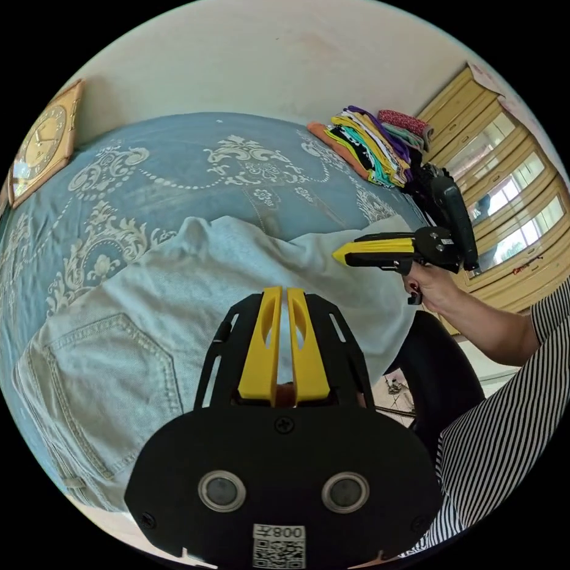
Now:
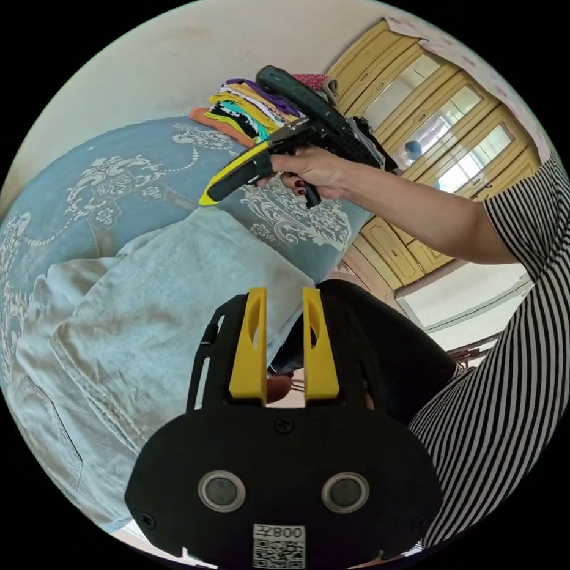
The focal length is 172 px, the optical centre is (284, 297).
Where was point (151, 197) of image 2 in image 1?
[304, 199]
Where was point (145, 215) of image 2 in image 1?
[304, 213]
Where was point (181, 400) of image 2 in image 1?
hidden
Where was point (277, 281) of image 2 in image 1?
[399, 303]
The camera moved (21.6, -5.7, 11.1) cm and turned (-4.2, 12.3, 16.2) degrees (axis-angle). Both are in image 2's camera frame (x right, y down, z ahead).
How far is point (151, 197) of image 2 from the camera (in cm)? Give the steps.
In image 1: (304, 199)
Lens distortion: too large to triangulate
Estimated depth: about 31.2 cm
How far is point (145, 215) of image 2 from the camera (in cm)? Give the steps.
In image 1: (304, 213)
Lens distortion: too large to triangulate
Estimated depth: about 29.1 cm
